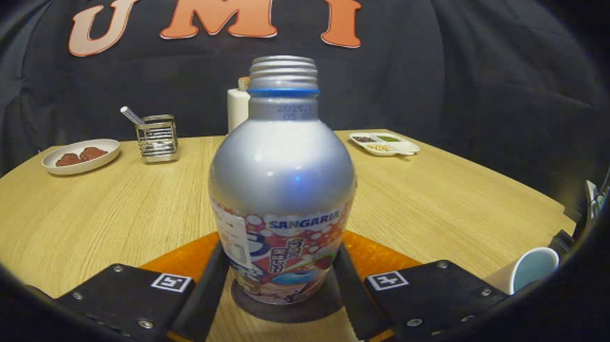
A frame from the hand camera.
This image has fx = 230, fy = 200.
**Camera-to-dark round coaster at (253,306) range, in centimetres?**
12.8 centimetres

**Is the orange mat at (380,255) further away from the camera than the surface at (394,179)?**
No

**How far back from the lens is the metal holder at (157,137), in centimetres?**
32.7 centimetres

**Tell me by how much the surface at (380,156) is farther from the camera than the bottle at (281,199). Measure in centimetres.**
33.0 centimetres

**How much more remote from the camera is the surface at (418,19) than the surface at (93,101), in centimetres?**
16.4 centimetres

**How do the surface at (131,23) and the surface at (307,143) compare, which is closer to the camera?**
The surface at (307,143)

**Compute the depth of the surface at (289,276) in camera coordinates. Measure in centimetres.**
10.5 centimetres

